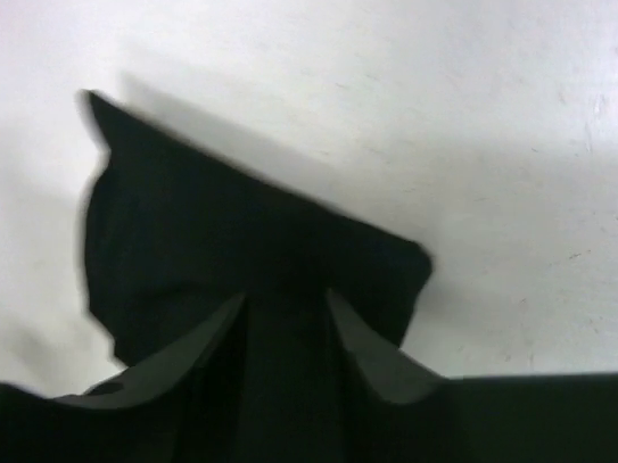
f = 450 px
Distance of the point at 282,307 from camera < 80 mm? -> Nope.
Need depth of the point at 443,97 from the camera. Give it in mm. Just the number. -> 156
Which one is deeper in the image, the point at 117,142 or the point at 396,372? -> point at 117,142
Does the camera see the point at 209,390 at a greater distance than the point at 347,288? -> Nope.
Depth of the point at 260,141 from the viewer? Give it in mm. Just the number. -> 209
